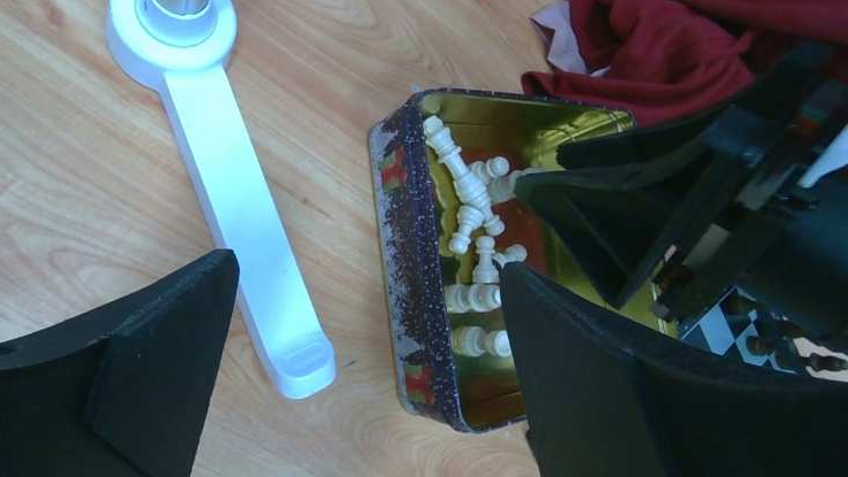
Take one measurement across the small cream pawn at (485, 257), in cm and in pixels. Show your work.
Physical size ≈ 2.7 cm
Endpoints: (485, 236), (485, 283)
Size in the image = 283 - 236 = 47 px
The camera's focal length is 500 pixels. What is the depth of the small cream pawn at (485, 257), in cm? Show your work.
Depth = focal length * physical size / size in the image = 500 * 2.7 / 47 = 28.7 cm
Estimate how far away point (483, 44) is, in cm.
35.2
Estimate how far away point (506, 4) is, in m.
0.371
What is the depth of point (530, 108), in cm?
29.4
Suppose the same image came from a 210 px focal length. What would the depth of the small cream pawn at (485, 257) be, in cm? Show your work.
Depth = focal length * physical size / size in the image = 210 * 2.7 / 47 = 12.1 cm
